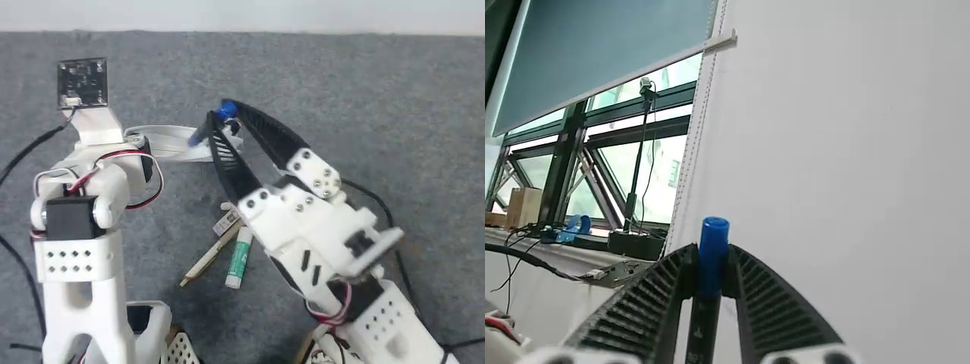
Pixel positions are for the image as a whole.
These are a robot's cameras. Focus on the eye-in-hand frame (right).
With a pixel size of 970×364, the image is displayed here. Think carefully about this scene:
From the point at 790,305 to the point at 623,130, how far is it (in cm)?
132.0

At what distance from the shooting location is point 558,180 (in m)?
1.403

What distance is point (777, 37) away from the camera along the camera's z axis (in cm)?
70.0

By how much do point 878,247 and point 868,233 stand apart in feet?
0.075

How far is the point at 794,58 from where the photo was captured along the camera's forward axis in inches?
25.81

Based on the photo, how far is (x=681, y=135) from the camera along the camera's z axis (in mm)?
1096

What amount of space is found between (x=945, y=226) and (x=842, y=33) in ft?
1.225

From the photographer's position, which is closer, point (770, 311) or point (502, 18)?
point (770, 311)

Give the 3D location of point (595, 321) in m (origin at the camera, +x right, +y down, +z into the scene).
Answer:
(-0.034, 0.034, 0.084)

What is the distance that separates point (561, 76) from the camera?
1.499 m

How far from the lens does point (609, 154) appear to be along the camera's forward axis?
4.454 feet

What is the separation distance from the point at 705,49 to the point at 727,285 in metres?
0.812

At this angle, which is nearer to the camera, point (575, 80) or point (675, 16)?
point (675, 16)

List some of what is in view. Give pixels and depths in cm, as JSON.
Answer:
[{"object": "blue-capped pen", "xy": [712, 241], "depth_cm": 12.3}]

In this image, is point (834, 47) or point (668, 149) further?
point (668, 149)

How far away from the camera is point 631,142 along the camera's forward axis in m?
1.278

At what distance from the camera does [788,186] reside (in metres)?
0.574

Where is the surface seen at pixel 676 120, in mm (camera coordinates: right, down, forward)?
(-191, -202, 1121)
